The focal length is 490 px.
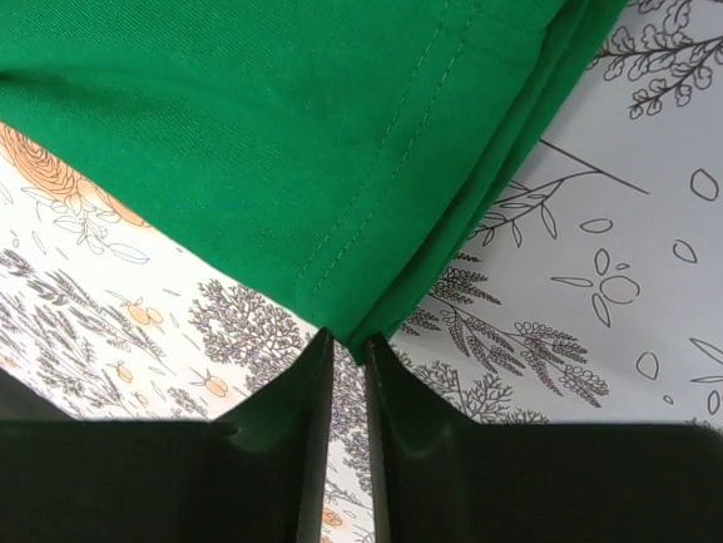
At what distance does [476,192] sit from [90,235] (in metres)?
0.16

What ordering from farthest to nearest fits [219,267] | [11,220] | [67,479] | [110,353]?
[110,353], [11,220], [219,267], [67,479]

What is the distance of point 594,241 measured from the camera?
11.1cm

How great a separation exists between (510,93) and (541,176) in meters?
0.02

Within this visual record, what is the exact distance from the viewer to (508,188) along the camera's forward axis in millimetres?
112

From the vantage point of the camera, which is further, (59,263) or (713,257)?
(59,263)

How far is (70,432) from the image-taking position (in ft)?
0.11

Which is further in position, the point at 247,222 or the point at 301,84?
the point at 247,222

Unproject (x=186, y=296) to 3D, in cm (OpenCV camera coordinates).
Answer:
(-6.9, 1.0, 19.1)

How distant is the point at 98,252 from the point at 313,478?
15.6 cm

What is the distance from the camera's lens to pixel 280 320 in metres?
0.17

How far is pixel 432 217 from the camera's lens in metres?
0.11

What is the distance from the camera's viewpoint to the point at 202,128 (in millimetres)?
126

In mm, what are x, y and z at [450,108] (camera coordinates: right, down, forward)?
(18, -32, 98)

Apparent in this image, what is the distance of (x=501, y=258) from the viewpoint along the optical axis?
0.404 feet

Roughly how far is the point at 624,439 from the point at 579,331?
0.10 m

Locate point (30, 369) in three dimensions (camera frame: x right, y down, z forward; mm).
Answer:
(-217, 64, 316)

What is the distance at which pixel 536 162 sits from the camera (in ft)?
0.35

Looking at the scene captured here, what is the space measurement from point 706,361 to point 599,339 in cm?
2.3

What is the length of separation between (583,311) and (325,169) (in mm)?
73

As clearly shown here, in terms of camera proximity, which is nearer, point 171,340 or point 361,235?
point 361,235

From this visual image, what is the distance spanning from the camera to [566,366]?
134mm

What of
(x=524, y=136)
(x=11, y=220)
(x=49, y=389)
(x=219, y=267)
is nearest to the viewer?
(x=524, y=136)
